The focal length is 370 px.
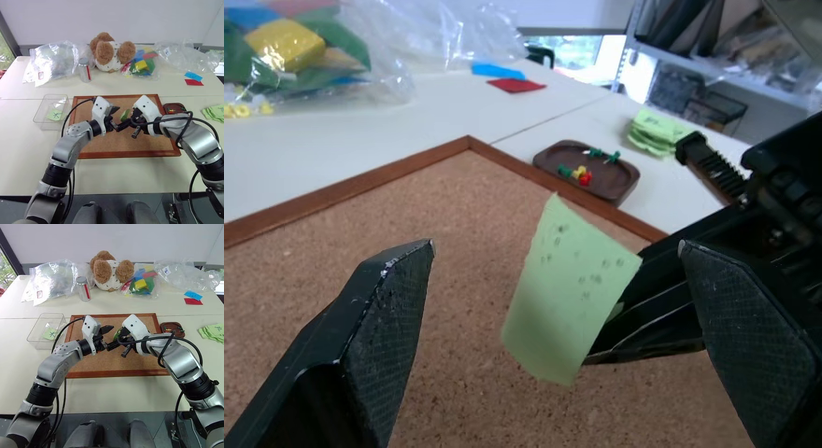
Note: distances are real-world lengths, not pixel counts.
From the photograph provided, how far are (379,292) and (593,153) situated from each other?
0.314 m

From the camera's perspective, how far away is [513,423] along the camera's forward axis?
0.149 meters

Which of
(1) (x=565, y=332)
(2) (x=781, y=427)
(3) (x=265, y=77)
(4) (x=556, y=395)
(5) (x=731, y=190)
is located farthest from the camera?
(3) (x=265, y=77)

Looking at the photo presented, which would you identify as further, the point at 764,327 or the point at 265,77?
the point at 265,77

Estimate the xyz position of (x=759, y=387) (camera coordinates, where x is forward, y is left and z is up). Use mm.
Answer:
(69, -45, -30)

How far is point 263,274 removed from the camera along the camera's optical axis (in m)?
0.182

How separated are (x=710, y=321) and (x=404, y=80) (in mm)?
402

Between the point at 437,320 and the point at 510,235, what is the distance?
0.281ft

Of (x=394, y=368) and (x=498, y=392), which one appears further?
(x=498, y=392)

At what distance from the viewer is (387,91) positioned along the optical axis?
0.364m

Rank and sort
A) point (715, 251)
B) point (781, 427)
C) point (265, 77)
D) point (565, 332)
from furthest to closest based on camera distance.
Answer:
point (265, 77) → point (565, 332) → point (715, 251) → point (781, 427)

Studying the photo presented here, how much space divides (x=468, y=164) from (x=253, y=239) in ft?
0.548

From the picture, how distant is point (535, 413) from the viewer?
0.154 meters

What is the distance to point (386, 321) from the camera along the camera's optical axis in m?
0.071

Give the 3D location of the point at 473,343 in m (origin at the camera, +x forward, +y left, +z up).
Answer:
(0.175, 0.024, -0.056)

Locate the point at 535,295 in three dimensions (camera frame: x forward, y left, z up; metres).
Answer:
(0.120, -0.004, -0.022)

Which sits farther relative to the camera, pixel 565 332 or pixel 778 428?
pixel 565 332

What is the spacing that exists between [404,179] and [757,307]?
0.251 metres

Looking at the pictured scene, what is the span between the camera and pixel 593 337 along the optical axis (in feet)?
0.350

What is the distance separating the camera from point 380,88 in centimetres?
35.9

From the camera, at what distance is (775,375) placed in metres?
0.064

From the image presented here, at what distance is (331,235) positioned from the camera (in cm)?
21.4

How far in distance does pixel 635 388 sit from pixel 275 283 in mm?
182
